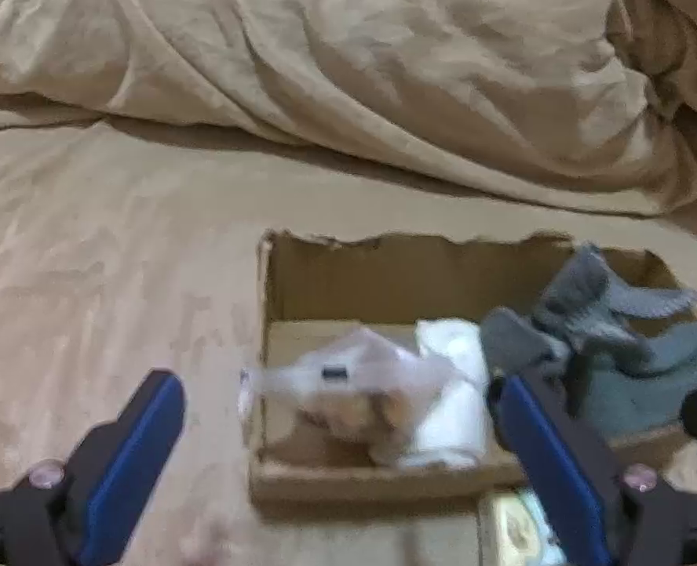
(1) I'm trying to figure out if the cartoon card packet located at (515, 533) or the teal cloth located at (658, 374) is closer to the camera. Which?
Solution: cartoon card packet
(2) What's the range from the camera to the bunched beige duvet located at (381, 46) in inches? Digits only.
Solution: 13.5
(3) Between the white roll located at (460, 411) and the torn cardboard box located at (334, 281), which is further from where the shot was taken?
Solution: torn cardboard box
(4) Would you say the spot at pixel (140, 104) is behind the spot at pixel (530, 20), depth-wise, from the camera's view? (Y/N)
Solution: Y
